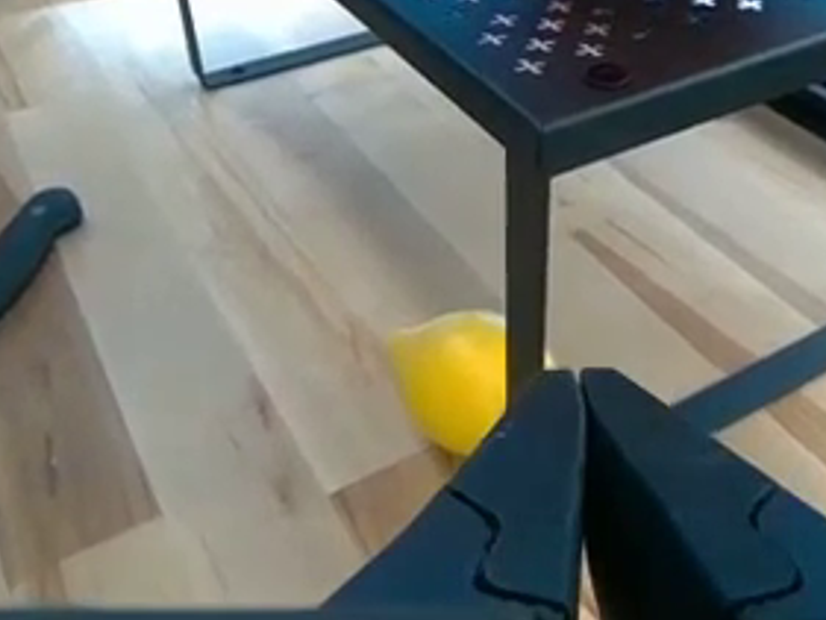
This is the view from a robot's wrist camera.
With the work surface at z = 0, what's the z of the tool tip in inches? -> 6.0in
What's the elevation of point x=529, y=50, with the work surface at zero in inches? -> 5.4in
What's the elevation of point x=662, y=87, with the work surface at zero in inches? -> 5.4in
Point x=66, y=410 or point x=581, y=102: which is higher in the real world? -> Point x=581, y=102
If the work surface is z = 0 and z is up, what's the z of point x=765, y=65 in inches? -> 5.3in
